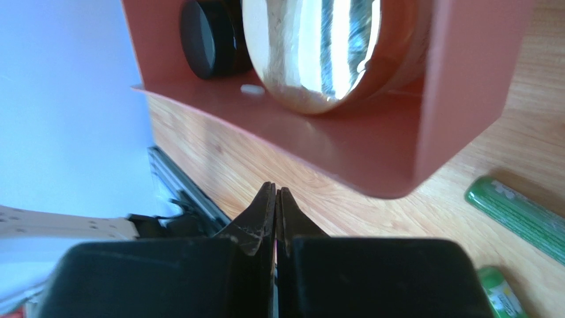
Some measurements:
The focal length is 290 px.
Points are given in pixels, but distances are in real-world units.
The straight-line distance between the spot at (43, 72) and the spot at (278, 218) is 27 in.
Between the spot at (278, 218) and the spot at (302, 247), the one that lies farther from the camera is the spot at (278, 218).
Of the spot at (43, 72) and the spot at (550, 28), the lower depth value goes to the spot at (550, 28).
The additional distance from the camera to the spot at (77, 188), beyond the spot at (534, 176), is 22 in.
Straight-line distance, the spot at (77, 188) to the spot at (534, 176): 33 in.
